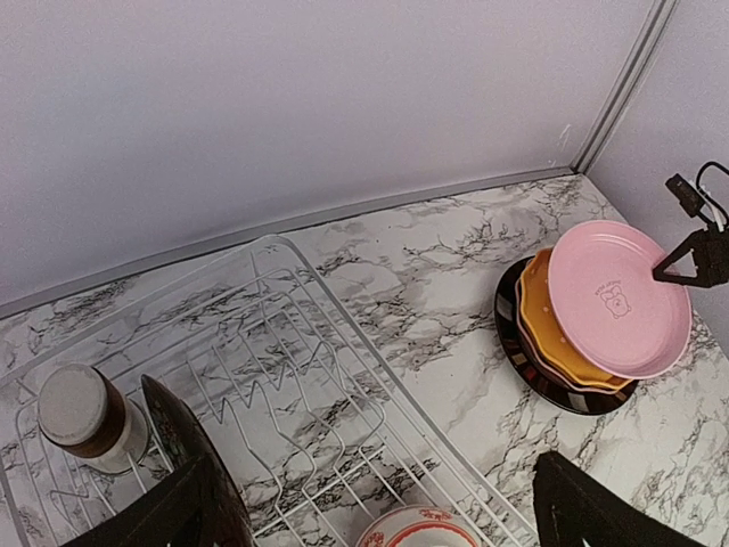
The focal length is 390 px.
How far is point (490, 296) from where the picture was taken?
1.511 ft

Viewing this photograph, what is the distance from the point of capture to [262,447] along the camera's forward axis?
12.70 inches

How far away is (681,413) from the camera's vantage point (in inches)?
15.43

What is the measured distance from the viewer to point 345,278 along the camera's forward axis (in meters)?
0.45

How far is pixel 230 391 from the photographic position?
348mm

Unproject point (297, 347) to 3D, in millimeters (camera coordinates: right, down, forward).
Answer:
(-76, 67, 388)

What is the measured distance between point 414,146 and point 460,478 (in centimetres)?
41.1

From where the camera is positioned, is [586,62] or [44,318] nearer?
[44,318]

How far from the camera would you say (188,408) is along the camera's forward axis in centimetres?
21.8

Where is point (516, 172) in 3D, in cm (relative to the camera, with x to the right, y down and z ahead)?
(26.4, -19.9, 64.8)

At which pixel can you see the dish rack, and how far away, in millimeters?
[286, 365], 374 millimeters

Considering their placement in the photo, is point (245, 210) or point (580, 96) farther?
point (580, 96)

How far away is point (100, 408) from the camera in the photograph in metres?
0.22

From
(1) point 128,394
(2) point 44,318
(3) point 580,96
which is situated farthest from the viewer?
(3) point 580,96

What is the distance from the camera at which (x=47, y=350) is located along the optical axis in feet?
1.08

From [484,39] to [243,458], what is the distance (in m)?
0.53

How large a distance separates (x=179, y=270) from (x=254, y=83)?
0.23 metres

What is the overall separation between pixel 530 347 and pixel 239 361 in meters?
0.30
